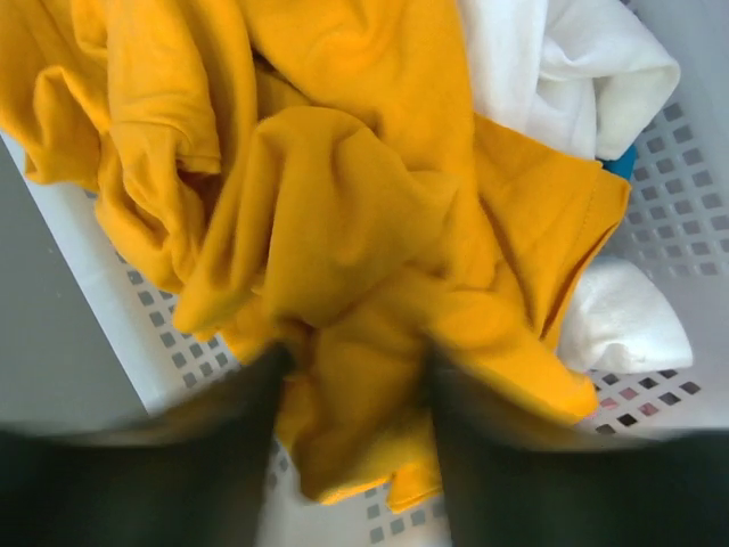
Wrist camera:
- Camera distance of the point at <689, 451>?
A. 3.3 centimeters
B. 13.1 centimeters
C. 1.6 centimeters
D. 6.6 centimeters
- A.
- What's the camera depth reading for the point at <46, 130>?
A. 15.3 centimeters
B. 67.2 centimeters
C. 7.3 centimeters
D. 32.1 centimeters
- A.
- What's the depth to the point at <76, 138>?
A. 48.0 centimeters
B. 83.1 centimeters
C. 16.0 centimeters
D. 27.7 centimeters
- C.
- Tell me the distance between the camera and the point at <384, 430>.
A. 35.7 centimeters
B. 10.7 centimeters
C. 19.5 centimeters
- B.
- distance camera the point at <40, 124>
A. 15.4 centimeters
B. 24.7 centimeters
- A.
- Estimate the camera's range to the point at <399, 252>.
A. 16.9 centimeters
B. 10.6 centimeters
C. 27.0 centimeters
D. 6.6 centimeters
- B.
